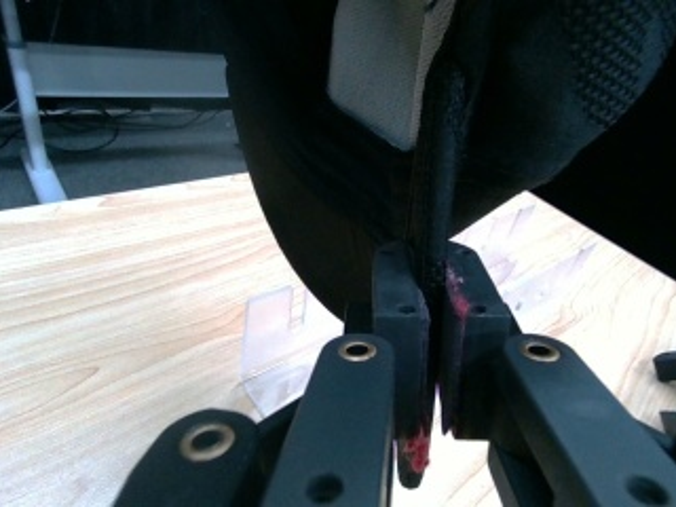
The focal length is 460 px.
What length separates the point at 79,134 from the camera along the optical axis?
67.82 inches

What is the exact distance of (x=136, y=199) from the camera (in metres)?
0.41

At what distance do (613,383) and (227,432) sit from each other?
1.202 feet

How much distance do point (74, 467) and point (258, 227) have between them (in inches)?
9.00

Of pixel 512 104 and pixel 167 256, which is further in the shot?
pixel 167 256

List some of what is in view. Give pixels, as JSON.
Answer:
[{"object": "white label", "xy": [383, 64]}, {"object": "cap", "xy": [562, 96]}]

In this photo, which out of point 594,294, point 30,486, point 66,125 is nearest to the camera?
point 30,486

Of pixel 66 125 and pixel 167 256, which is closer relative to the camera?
pixel 167 256

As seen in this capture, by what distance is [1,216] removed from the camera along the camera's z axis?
357 millimetres

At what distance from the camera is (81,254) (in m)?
0.34

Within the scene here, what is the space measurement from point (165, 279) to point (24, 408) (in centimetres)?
11.6

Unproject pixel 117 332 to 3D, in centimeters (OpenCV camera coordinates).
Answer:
(-13.5, 4.9, 29.3)

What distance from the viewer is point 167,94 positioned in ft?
5.30

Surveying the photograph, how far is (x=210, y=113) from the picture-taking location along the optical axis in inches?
81.08

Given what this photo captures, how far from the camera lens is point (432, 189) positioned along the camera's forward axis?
0.08 metres

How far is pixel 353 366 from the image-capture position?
0.223ft

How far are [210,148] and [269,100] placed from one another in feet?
5.95

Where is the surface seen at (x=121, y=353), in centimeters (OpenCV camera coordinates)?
(-12.7, 5.9, 28.2)
